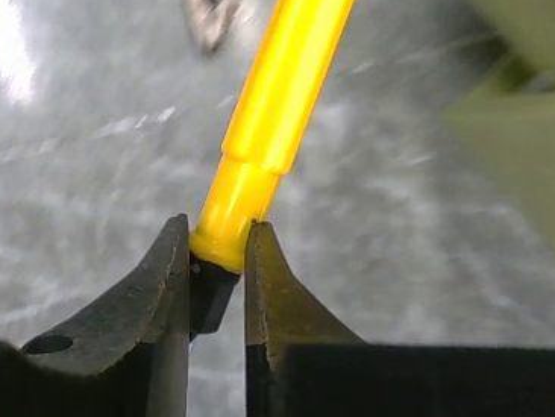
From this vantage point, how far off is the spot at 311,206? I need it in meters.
Roughly 0.310 m.
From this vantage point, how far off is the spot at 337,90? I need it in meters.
Roughly 0.303 m.
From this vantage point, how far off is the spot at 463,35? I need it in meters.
Roughly 0.308 m.
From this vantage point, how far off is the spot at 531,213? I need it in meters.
Roughly 0.308 m.
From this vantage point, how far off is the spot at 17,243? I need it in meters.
Roughly 0.293 m.
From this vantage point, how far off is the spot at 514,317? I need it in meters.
Roughly 0.334 m.
